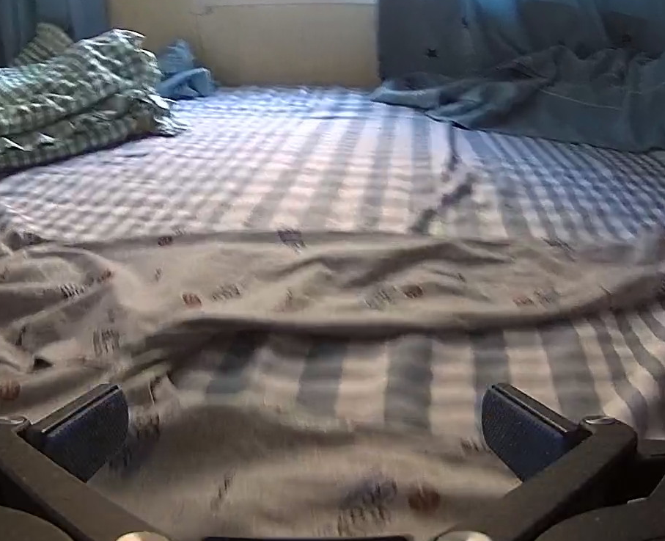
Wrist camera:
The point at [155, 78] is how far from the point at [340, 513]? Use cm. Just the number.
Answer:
95.9
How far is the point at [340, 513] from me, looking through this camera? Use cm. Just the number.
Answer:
25.3
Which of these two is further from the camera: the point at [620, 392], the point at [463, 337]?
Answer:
point at [463, 337]
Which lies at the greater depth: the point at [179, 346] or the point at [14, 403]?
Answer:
point at [179, 346]
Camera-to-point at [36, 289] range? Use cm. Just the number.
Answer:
42.6
